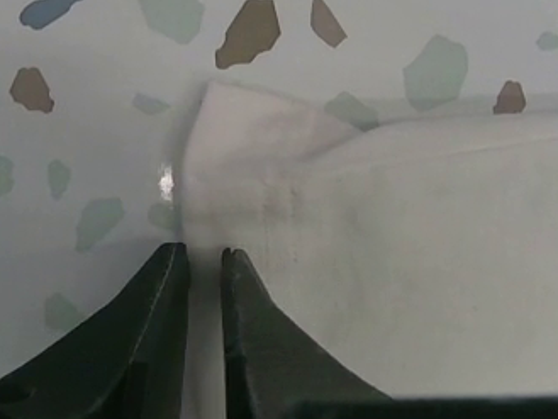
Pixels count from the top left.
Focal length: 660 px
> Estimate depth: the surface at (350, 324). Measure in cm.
16.8 centimeters
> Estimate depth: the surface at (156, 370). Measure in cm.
9.4 centimeters
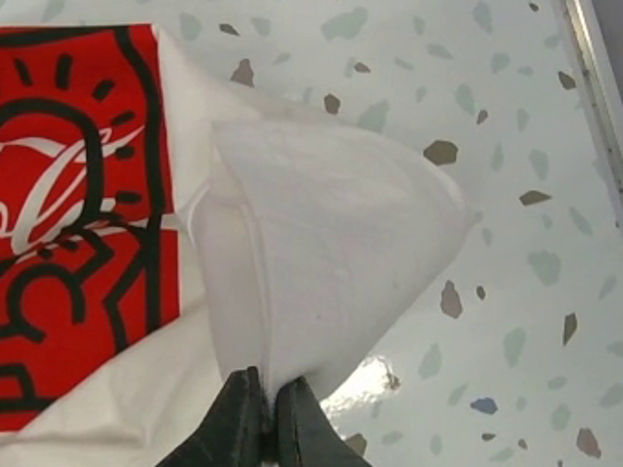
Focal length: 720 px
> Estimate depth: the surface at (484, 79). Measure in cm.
40.5 centimeters
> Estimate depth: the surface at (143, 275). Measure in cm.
36.7 centimeters
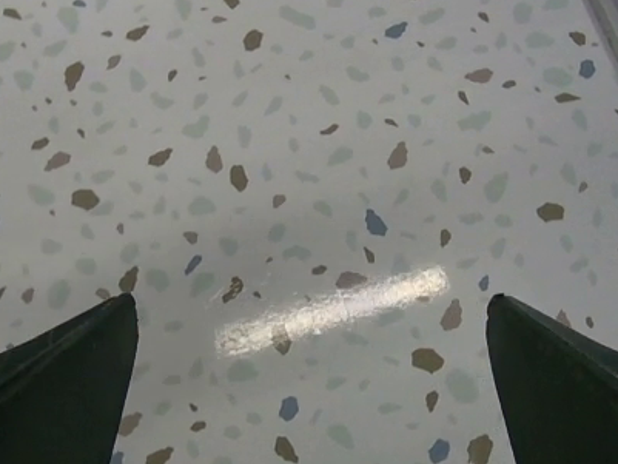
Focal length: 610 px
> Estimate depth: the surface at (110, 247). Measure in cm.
43.0 centimeters
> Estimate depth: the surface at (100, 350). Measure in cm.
12.5 centimeters
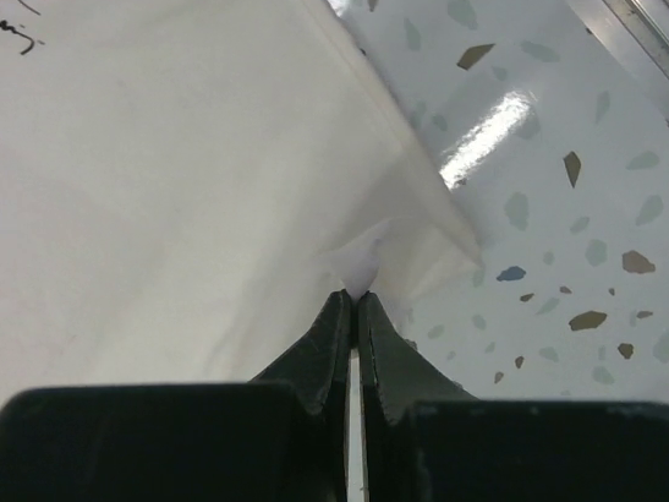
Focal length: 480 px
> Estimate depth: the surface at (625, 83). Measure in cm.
22.0 centimeters
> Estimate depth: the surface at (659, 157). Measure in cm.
23.2 centimeters
